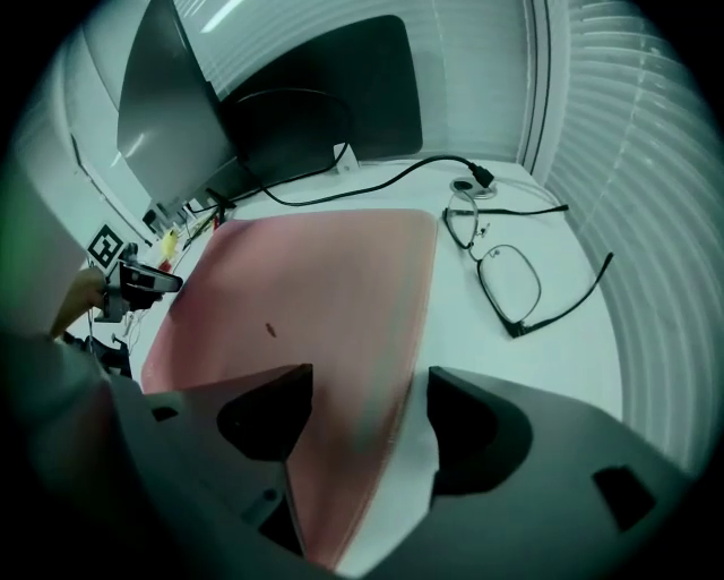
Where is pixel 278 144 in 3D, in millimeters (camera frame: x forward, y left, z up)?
(257, 168, 283)

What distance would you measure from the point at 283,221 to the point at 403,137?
0.260 meters

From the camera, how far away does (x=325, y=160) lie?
304 mm

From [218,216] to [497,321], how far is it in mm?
600

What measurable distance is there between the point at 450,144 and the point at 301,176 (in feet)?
1.087

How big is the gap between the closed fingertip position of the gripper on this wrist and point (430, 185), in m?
0.243

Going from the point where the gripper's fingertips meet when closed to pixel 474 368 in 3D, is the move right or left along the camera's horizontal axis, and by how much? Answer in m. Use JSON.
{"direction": "right", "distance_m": 0.082}

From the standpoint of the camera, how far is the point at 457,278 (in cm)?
13.3

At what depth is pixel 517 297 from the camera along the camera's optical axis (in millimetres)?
110

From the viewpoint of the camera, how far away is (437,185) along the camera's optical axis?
205mm

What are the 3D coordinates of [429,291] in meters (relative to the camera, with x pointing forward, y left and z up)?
(0.134, -0.053, -0.003)

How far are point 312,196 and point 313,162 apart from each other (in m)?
0.106

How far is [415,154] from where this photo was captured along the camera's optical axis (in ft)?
0.876

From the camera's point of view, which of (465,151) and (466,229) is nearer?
(466,229)

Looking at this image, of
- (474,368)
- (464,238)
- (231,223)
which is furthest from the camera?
(231,223)

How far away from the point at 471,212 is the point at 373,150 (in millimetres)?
238

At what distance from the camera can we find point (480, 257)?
0.136 m

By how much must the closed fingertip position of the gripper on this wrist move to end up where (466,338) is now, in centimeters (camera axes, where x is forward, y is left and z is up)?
(0.3, -8.1, 1.7)

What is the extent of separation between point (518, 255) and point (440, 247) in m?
0.076

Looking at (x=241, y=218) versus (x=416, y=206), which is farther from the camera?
(x=241, y=218)

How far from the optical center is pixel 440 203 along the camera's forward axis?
18.5 cm

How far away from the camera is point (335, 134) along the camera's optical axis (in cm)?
25.1

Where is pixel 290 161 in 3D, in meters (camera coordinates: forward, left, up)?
(0.304, 0.160, 0.274)

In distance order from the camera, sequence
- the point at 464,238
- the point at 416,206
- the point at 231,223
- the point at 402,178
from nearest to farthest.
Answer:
the point at 464,238 → the point at 416,206 → the point at 402,178 → the point at 231,223

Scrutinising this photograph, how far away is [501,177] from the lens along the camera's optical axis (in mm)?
182
